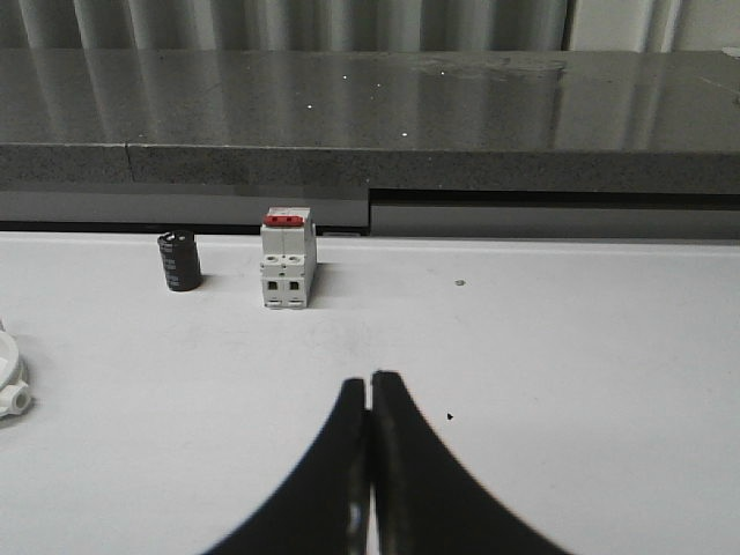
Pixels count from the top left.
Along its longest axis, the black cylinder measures 51 millimeters.
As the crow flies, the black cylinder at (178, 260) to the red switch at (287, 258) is 97 millimeters.
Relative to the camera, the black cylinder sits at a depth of 479 millimeters.
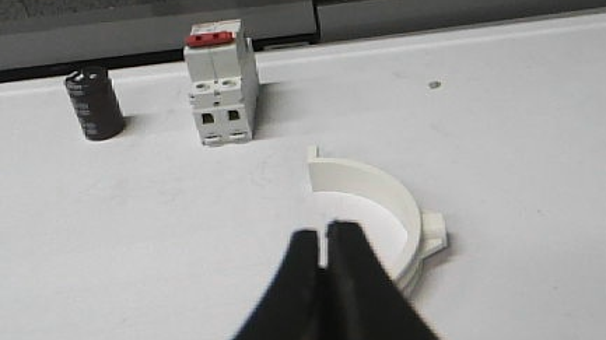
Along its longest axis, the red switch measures 85 millimeters.
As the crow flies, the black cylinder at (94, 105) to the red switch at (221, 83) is 98 millimeters.
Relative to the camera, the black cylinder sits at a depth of 484 millimeters.
